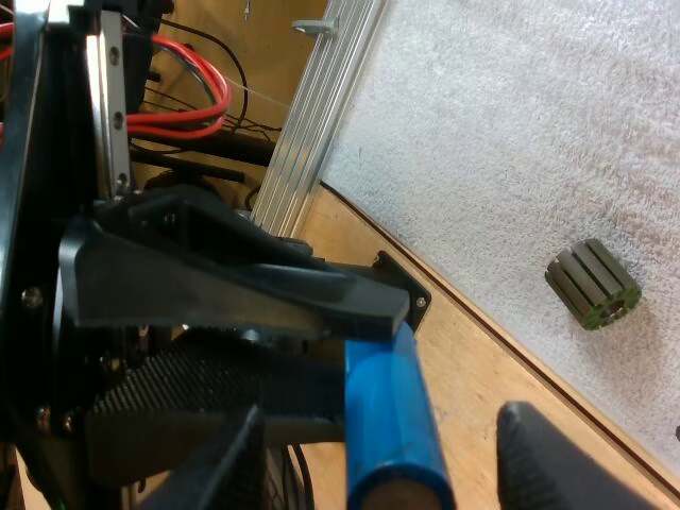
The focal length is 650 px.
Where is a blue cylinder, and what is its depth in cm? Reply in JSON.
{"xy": [395, 459], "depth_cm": 10.9}
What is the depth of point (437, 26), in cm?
55.5
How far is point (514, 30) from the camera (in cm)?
48.7
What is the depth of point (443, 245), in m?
0.52
